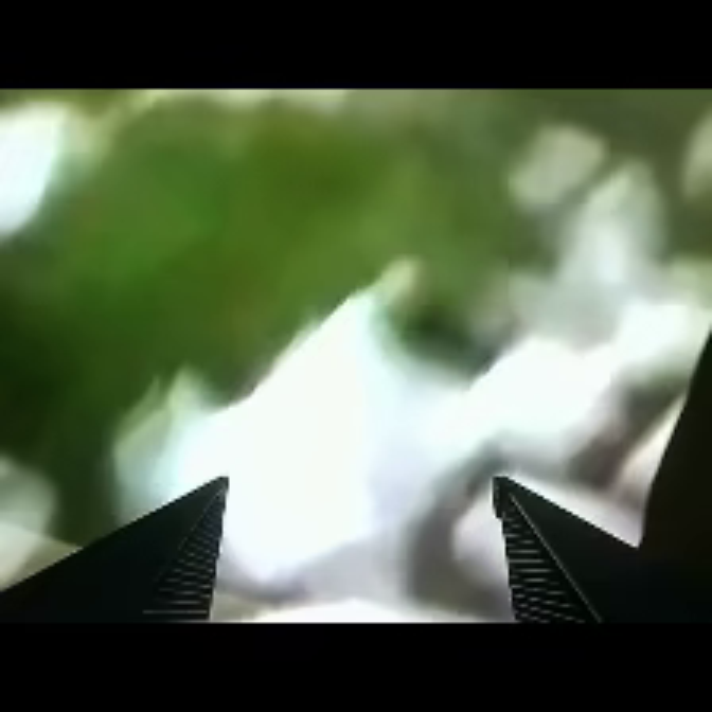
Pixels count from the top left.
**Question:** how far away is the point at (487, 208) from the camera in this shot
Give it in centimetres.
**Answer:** 27.6

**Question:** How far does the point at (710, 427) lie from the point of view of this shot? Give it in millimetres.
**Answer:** 283

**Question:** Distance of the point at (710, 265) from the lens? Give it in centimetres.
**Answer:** 28.1

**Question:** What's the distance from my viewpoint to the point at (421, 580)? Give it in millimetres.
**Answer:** 283

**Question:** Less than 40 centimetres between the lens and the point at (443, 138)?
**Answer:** Yes.

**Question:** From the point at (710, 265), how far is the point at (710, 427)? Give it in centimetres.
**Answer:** 6.0

